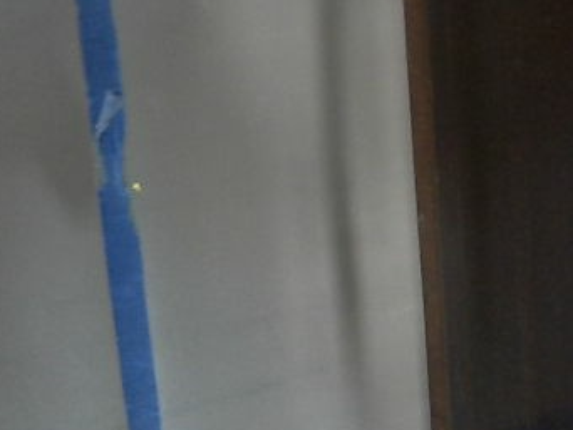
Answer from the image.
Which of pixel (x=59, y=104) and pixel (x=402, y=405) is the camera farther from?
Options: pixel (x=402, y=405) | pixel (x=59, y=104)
pixel (x=402, y=405)
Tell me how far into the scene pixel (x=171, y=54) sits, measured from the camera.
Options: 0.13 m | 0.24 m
0.24 m
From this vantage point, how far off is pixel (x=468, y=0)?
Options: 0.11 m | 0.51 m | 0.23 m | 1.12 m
0.23 m
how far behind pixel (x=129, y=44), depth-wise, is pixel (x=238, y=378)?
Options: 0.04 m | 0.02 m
0.04 m
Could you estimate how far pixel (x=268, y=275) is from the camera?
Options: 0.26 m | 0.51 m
0.26 m
